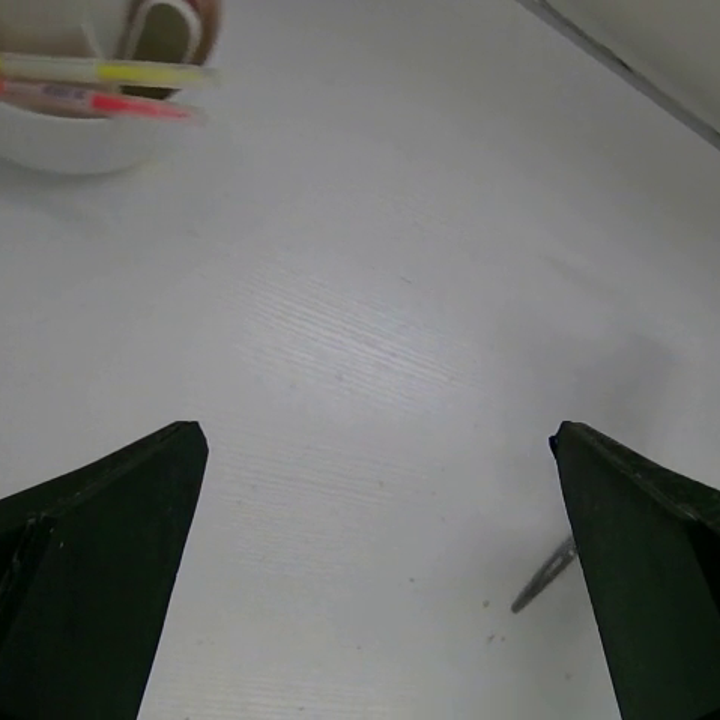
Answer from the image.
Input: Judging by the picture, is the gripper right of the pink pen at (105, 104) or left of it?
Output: right
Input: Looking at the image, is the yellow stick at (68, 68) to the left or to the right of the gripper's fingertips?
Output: left
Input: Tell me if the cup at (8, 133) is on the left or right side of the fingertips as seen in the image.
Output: left
